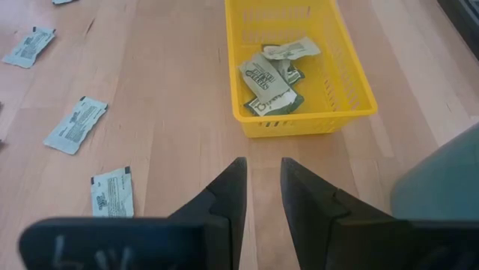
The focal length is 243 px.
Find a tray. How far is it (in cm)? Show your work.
Location: (355, 96)
Edge pixels: (229, 69), (359, 61)
Apparent size = √((359 − 229)² + (69 − 61)²) = 130 px
True size ≈ 11.4 cm
Depth = focal length × true size / apparent size = 243 × 11.4 / 130 = 21.3 cm
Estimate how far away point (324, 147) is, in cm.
23.3
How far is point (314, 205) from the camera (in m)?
0.072
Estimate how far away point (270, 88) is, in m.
0.246
